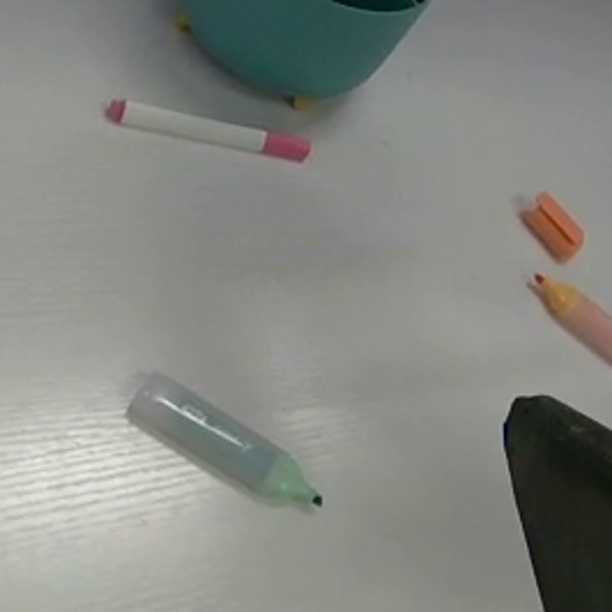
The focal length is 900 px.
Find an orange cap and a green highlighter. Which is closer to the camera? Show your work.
Orange cap: at (555, 226), depth ≈ 59.0 cm
Green highlighter: at (217, 442), depth ≈ 41.8 cm
Comparison: 41.8 < 59.0
Closer: green highlighter
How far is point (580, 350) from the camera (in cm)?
56.3
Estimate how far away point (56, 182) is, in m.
0.461
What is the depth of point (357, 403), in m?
0.474
